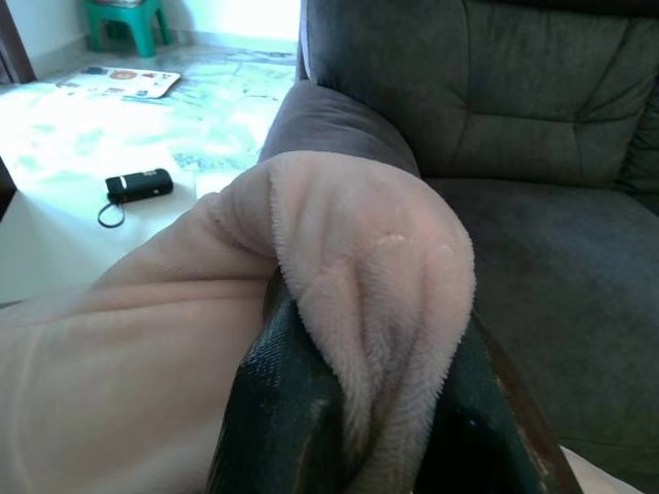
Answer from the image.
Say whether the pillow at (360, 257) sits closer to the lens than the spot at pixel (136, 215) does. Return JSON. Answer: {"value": true}
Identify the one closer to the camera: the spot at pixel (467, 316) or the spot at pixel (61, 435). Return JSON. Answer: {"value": "spot at pixel (467, 316)"}
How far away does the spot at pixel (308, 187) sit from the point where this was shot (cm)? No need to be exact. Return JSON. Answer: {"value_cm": 8}
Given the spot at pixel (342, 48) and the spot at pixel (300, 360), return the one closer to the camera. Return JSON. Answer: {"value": "spot at pixel (300, 360)"}
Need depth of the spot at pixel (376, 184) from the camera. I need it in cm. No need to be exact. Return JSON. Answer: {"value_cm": 7}
